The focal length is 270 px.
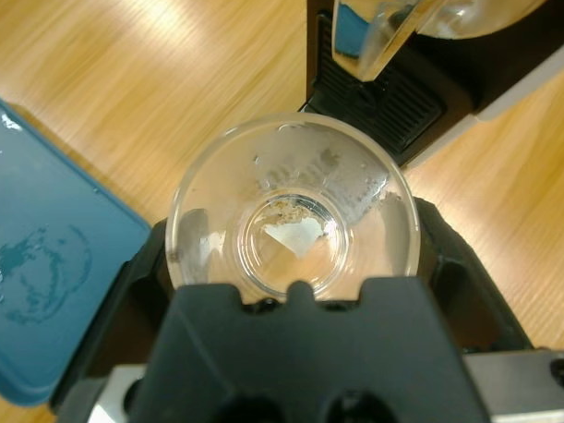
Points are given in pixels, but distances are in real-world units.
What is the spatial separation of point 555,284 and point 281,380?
0.278 m

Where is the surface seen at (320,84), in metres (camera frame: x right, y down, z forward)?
(0.024, -0.078, 0.172)

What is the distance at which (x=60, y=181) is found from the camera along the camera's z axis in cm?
22.9

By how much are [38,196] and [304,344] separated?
0.275 meters

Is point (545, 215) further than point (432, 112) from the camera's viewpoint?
Yes

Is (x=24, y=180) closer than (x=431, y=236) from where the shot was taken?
No

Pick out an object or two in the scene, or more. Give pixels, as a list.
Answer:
- coffee (286, 229)
- glass cup (294, 204)

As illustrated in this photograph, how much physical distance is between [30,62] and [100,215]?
6.32 inches

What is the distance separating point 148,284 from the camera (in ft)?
0.275

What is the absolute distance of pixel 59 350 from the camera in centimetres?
20.8

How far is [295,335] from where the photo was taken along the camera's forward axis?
0.045 m

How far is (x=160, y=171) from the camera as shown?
23.2cm

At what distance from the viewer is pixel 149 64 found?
0.814 ft

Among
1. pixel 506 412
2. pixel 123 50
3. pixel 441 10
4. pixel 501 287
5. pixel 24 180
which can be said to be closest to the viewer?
pixel 506 412

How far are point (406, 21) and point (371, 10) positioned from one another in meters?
0.010

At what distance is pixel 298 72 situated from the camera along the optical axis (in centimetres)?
24.3

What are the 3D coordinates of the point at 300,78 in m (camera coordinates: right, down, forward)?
(0.016, -0.114, 0.242)

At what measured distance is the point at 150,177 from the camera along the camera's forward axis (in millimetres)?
231
